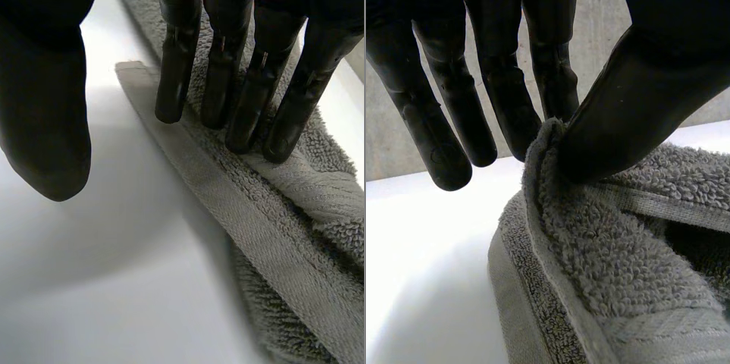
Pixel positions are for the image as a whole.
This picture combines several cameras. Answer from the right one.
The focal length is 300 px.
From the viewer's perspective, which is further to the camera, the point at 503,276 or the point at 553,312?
the point at 503,276

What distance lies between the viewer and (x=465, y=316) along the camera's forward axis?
20.4 cm

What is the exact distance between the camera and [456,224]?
1.139 feet

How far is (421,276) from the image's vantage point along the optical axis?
0.840 ft

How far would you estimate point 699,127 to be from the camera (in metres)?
0.68

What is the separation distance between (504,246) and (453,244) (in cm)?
11.9

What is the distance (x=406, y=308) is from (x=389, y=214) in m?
0.22

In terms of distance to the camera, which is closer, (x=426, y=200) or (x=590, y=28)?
(x=426, y=200)

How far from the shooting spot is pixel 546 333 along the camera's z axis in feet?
0.49

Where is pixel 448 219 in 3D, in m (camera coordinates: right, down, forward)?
(-0.124, 0.047, 0.364)

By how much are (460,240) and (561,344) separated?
0.642ft

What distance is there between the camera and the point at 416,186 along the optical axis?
51.4 centimetres

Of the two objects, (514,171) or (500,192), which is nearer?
(500,192)

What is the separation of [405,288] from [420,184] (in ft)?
1.00

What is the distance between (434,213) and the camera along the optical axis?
0.39 meters

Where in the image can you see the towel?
(614, 258)

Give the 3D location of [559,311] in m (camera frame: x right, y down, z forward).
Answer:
(0.006, 0.070, 0.159)

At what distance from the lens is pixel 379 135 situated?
56.1 centimetres
